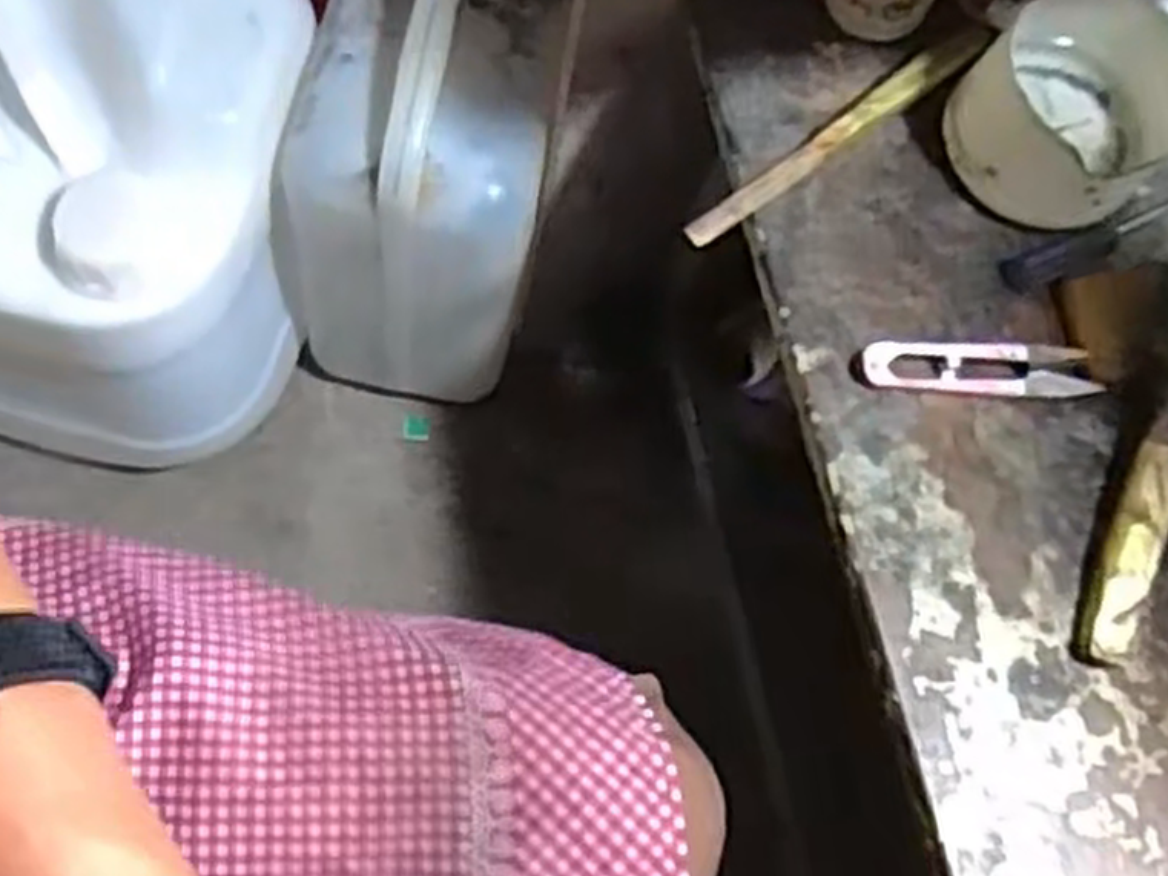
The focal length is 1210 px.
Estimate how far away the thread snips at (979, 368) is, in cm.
53.3
